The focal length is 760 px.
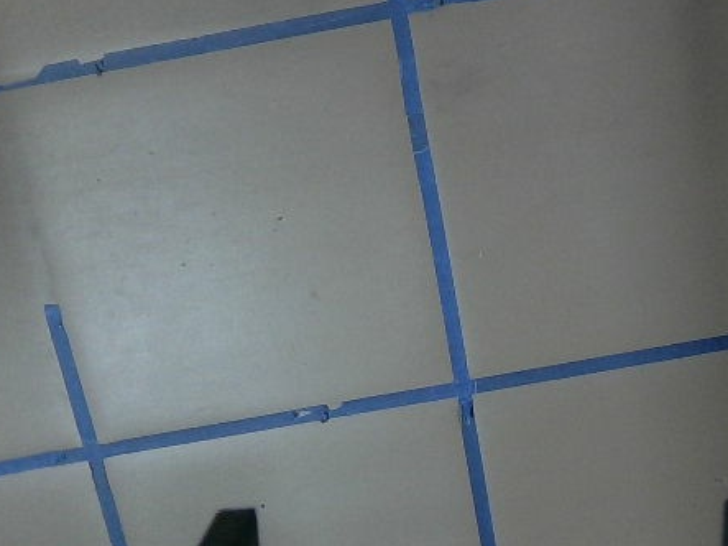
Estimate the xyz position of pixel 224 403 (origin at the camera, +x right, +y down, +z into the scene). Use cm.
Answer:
(-9.0, 8.5, 50.9)

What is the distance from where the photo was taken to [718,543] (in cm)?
51.0

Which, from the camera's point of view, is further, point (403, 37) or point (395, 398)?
point (395, 398)

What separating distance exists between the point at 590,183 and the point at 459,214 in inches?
3.27

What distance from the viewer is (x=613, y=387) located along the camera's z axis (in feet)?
1.605

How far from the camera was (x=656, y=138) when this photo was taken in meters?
0.450

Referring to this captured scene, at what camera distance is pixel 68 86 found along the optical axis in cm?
46.8

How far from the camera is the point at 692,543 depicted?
511mm

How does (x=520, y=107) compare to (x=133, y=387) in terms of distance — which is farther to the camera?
(x=133, y=387)

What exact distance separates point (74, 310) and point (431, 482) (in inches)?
10.06

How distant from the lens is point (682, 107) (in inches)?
17.51

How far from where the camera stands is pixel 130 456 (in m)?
0.523

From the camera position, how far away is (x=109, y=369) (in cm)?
50.9

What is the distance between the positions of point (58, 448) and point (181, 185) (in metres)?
0.196

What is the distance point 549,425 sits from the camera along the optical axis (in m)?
0.498

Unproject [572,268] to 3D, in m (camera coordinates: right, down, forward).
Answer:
(0.131, -0.002, 0.473)

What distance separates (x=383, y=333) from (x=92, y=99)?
22.6 cm

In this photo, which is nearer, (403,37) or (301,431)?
(403,37)

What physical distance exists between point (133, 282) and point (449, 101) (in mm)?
227

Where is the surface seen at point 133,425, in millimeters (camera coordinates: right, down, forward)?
(-149, 99, 517)

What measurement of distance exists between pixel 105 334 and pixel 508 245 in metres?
0.262
